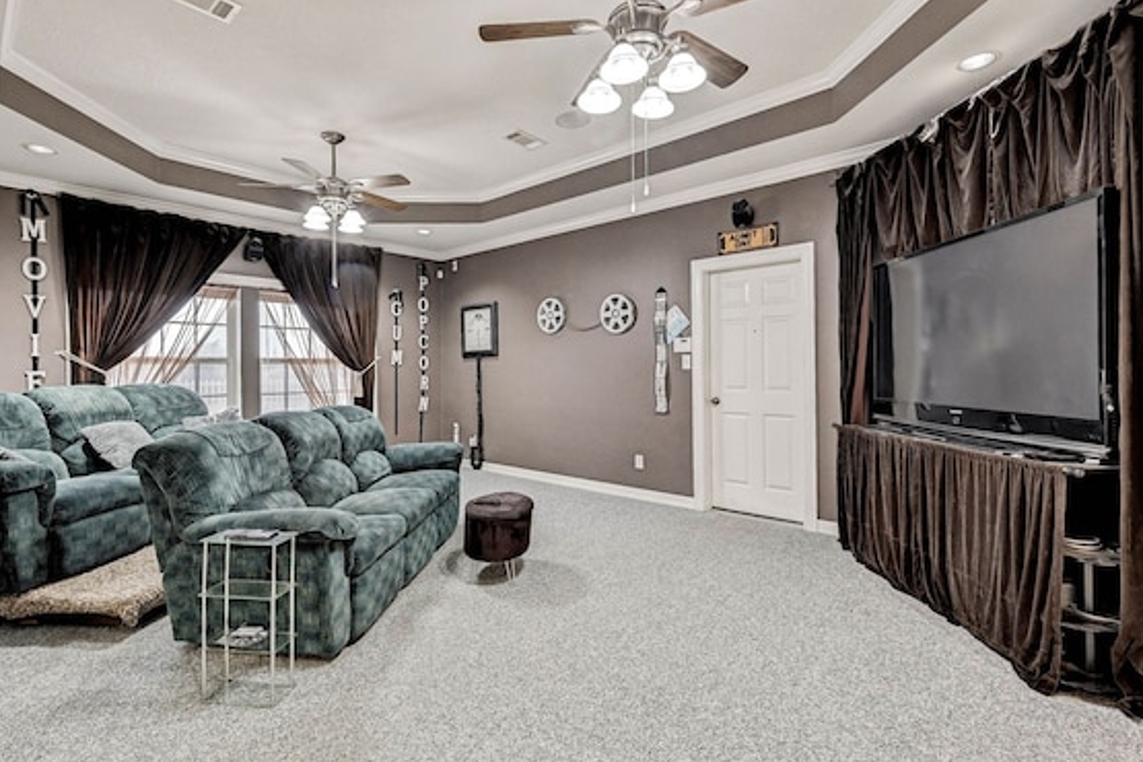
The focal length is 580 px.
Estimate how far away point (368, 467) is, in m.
4.11
